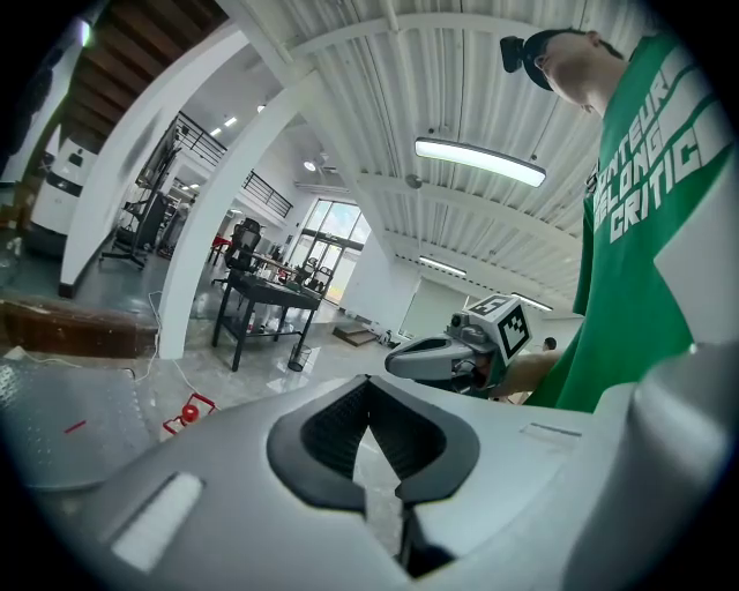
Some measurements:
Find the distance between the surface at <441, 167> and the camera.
About 173 cm from the camera.

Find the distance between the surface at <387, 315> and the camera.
About 477 cm from the camera.

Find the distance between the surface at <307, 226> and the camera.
About 526 cm from the camera.

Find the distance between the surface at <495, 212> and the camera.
About 183 cm from the camera.

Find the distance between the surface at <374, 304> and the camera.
About 486 cm from the camera.

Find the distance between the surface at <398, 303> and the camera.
About 469 cm from the camera.

